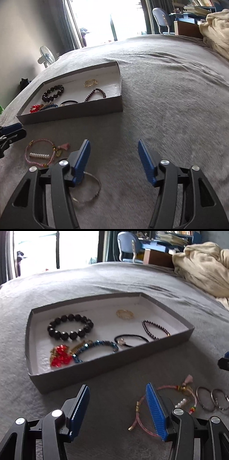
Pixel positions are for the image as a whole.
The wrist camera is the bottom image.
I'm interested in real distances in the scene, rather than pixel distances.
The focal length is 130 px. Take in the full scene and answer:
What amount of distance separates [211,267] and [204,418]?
1032 mm

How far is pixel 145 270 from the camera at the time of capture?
0.882m

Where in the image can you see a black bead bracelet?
(70,328)

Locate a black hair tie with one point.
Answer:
(131, 339)

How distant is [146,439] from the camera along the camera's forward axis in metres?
0.107

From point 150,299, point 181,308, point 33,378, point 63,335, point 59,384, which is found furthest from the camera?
point 181,308

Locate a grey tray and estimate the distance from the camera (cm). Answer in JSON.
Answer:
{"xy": [96, 372], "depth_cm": 16.0}

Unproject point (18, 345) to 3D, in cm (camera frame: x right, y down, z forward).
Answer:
(-18.1, -0.4, 20.0)

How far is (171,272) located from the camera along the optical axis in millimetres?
985

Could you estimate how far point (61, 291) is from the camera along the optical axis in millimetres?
412

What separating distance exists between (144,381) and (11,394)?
0.183 m

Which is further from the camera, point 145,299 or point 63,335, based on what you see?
point 145,299

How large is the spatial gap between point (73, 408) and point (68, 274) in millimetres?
752

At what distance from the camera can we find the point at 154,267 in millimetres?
962

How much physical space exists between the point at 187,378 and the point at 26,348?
0.761 feet

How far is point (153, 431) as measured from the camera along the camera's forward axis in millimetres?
114

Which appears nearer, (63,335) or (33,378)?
(33,378)

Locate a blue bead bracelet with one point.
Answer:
[96,347]

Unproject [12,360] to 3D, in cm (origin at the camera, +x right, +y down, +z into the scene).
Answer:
(-17.1, 2.1, 17.2)

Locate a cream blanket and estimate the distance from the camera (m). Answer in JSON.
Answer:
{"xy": [214, 272], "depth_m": 0.632}

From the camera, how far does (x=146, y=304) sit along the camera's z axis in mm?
345

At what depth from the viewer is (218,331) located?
1.023 feet

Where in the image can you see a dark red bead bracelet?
[155,329]
